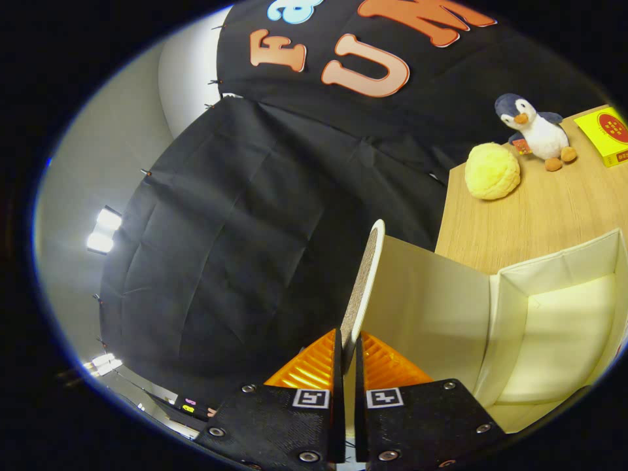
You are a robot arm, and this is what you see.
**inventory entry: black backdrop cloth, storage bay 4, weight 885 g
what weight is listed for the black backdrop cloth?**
the black backdrop cloth is listed at 885 g.

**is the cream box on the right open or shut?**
open

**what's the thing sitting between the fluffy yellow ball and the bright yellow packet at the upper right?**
it's a penguin plush toy.

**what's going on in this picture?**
a gripper is holding the edge of an open cream box's lid on a wooden table, with a few toys behind it and a black cloth backdrop.

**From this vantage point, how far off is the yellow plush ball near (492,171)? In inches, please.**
13.5

